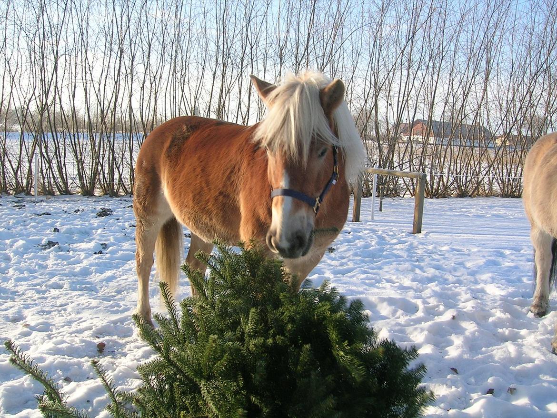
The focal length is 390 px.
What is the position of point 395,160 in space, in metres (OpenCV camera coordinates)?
(3.79, -1.56, 12.63)

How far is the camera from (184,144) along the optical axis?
353 cm

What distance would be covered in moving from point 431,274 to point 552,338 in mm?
1699

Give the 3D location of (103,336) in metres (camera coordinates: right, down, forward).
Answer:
(-1.40, 1.02, 3.12)

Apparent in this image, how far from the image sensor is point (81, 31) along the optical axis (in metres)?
10.0

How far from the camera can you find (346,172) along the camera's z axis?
8.24 feet

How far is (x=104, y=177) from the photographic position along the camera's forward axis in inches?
423

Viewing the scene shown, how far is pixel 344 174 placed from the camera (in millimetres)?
2516

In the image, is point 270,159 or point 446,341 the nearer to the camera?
point 270,159

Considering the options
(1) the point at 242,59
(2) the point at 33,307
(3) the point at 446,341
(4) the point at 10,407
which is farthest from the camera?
(1) the point at 242,59

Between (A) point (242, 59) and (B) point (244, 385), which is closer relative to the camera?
(B) point (244, 385)

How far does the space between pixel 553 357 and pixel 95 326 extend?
3.53 m

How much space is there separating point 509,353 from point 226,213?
2.27 m

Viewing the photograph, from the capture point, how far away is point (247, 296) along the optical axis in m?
1.24

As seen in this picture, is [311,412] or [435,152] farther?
[435,152]

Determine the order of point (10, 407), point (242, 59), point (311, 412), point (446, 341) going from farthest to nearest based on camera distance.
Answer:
point (242, 59), point (446, 341), point (10, 407), point (311, 412)

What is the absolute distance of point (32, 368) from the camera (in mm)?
1293

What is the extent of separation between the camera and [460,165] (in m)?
13.1

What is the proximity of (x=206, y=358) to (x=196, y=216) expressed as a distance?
205 centimetres

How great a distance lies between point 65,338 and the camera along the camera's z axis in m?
3.00

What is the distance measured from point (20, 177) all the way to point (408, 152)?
37.0 ft

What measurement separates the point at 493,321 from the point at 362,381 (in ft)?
9.35

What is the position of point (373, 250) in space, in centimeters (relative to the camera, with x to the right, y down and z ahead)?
(142, 62, 581)
